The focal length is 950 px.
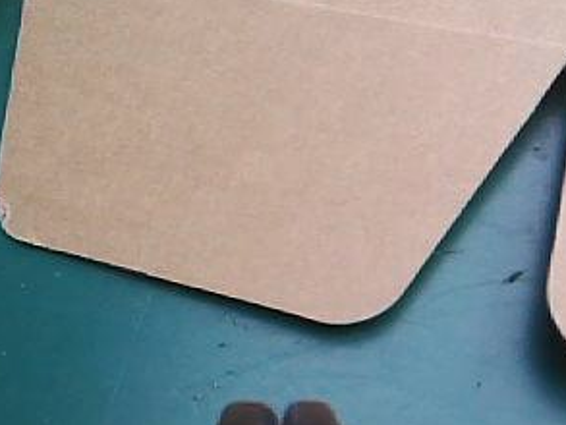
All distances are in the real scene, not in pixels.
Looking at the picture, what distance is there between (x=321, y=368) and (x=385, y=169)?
0.204 feet

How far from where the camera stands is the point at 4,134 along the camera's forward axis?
29.2cm

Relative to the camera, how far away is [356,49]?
29.8 cm

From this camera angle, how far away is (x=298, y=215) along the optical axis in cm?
27.0

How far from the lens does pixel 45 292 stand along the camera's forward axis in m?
0.266

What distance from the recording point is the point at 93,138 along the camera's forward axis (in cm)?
28.9

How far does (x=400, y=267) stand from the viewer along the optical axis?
260 mm

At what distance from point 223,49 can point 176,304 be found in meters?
0.087

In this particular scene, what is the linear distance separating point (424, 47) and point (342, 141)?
0.140 feet

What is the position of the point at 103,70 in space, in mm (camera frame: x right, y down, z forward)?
(-57, -45, 301)

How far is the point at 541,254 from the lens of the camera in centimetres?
26.2

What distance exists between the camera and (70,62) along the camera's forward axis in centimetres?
30.4

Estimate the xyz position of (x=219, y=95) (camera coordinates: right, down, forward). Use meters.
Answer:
(-0.020, -0.036, 0.293)

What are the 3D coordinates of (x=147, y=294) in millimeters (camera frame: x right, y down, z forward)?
(-38, 23, 264)

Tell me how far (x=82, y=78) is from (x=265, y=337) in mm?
106

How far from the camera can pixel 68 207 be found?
27.7 centimetres

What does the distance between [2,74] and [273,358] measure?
0.131m

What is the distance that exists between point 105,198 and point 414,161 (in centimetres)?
9.0
